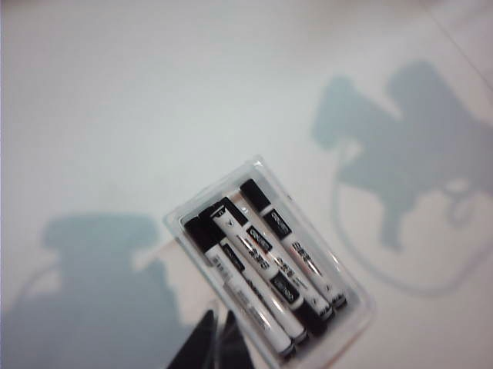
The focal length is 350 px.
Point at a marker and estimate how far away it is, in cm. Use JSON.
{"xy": [252, 192], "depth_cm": 32.4}
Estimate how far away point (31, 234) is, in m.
0.289
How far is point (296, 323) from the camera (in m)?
0.296
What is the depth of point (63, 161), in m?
0.310
